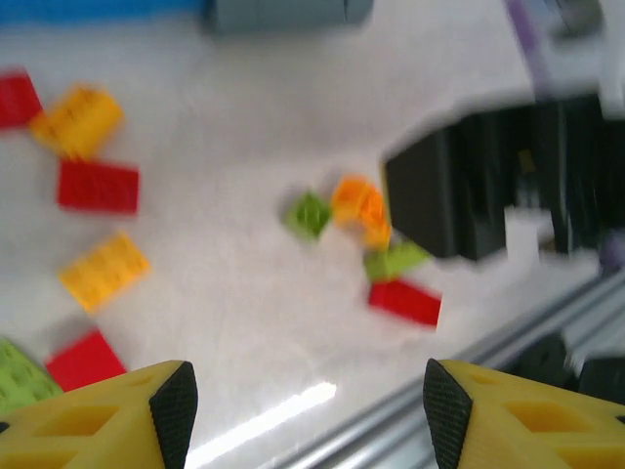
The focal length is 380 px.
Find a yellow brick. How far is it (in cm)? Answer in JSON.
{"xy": [79, 124], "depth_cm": 24.0}
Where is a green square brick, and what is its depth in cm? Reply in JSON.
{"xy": [385, 266], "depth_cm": 32.6}
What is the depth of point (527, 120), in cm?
14.2
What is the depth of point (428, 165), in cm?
15.6
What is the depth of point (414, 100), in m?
0.421
